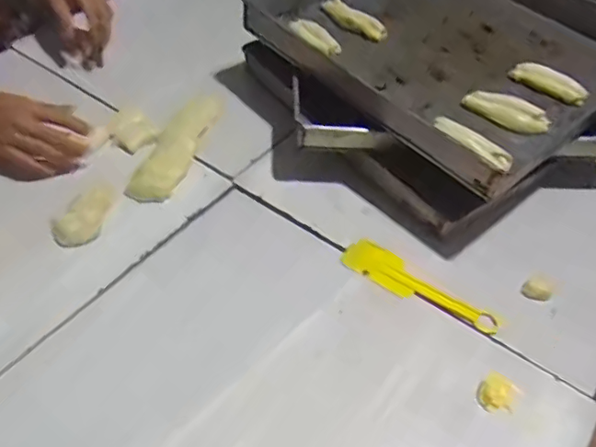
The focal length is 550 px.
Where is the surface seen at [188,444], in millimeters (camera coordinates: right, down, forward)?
(-111, 224, 553)

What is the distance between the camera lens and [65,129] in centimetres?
71.4

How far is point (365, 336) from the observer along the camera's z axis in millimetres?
574

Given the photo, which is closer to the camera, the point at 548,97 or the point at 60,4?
the point at 548,97

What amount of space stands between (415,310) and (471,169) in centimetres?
16.8

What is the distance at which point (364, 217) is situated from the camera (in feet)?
2.33

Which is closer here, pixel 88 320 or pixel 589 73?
pixel 88 320

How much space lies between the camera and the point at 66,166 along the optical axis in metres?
0.72

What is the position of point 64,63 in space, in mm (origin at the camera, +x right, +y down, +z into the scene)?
(-385, -265, 900)

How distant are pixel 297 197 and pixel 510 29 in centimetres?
47.1

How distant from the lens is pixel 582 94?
731 millimetres

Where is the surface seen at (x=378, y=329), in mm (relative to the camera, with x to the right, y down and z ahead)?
(86, 113, 582)

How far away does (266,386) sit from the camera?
22.37 inches

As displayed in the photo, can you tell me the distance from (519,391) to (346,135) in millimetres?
349

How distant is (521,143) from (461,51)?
0.603 ft

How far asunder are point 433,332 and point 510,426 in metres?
0.12

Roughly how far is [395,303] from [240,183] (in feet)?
0.89

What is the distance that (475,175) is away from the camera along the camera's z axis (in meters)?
0.60

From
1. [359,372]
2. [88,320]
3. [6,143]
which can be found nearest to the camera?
[359,372]

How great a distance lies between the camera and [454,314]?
2.052ft

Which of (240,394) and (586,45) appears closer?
(240,394)

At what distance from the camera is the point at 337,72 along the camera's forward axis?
661 mm

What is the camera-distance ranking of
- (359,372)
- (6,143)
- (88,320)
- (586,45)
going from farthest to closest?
(586,45) → (6,143) → (88,320) → (359,372)
